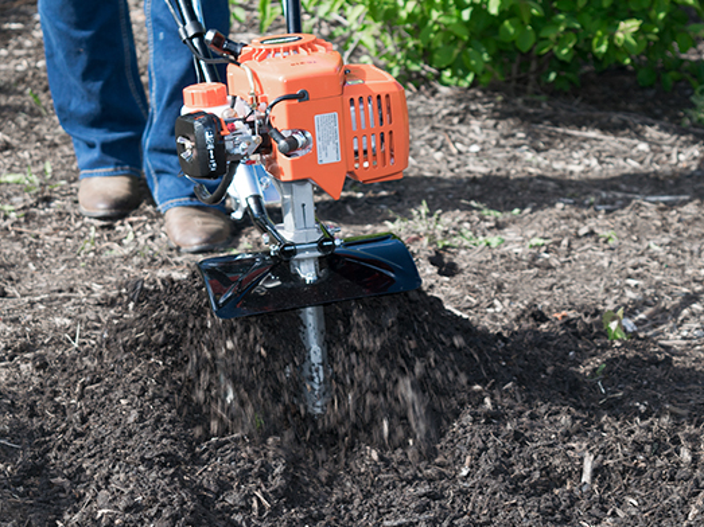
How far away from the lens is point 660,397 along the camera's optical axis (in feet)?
13.0

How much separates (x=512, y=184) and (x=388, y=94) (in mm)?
3417

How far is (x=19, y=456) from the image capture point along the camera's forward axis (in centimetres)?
364

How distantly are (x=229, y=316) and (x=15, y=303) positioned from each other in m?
1.87

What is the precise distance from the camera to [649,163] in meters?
6.87

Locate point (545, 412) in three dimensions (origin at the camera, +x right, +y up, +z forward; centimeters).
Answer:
(45, -34, 375)

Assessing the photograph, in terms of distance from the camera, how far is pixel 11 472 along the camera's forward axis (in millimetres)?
3549

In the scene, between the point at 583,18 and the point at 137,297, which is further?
the point at 583,18

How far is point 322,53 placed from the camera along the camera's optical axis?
3251 millimetres

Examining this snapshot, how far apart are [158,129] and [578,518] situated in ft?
8.82

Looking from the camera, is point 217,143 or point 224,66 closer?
point 217,143

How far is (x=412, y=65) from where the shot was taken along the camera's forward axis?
773cm

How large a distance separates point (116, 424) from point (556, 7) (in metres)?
3.90

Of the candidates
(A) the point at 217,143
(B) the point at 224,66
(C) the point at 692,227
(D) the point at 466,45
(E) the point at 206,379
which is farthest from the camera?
(D) the point at 466,45

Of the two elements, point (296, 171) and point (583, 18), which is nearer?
point (296, 171)

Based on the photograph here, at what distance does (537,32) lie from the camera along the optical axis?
698 centimetres

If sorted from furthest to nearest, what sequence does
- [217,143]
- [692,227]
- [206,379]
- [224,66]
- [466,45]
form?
[466,45] → [692,227] → [224,66] → [206,379] → [217,143]

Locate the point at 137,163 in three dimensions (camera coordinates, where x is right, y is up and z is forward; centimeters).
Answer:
(-83, 39, 627)

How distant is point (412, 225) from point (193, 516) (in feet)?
9.27

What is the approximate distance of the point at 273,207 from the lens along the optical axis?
637cm

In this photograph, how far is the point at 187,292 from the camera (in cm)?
414

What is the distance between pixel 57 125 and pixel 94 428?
4168 mm

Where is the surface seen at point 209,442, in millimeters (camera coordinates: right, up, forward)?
(-323, -406, 3662)
